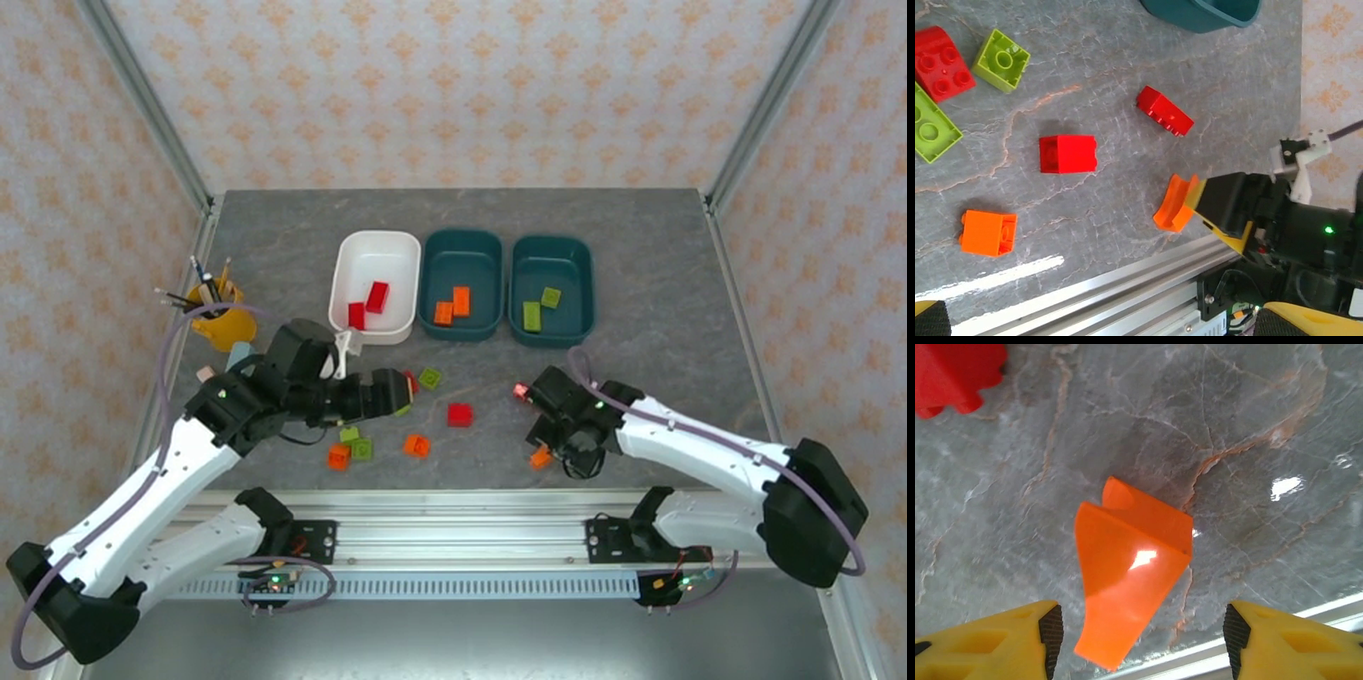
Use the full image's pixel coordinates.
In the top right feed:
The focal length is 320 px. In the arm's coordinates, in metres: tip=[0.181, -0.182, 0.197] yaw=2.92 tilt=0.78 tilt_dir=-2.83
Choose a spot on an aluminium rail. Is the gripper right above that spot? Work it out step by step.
Aluminium rail: at (1109, 302)
Spot straight below the gripper: (939, 229)
Offset right in the image ≈ 0.166 m
Offset up in the image ≈ -0.104 m
Image right, in the arm's axes = (cos(yaw), sin(yaw)) = (cos(2.92), sin(2.92)) = (-0.976, 0.220)
Image up, in the arm's axes = (-sin(yaw), cos(yaw)) = (-0.220, -0.976)
Move = offset right × image right + offset up × image up = 0.166 × (-0.976, 0.220) + (-0.104) × (-0.220, -0.976) = (-0.139, 0.138) m
Target = tip + move = (0.181, -0.182) + (-0.139, 0.138) = (0.042, -0.044) m
Length of the move = √((-0.139)² + 0.138²) = 0.196 m
Lined up (within 0.02 m)? 0.196 ≥ 0.02, so no
